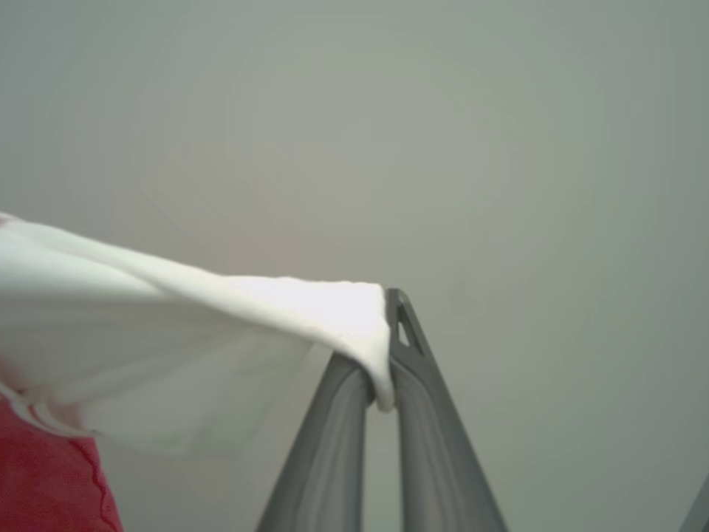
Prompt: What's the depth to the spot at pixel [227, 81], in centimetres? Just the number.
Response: 32.5

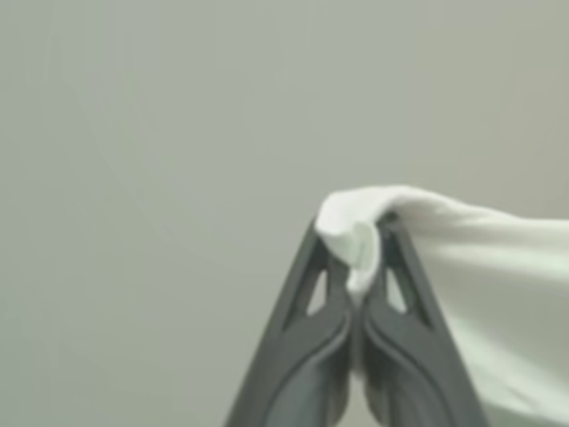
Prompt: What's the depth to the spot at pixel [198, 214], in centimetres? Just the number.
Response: 37.8

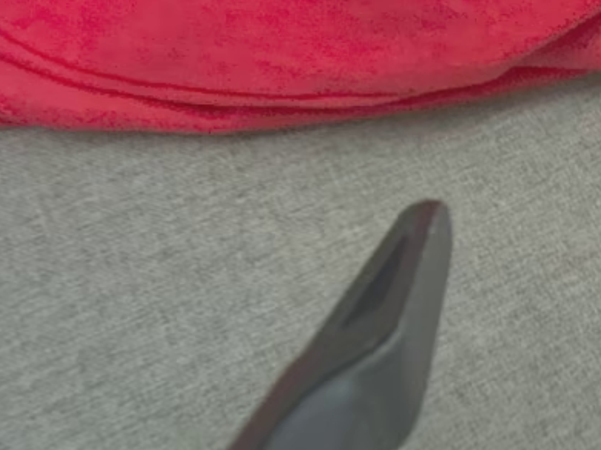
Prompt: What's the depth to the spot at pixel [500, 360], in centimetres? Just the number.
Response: 16.5

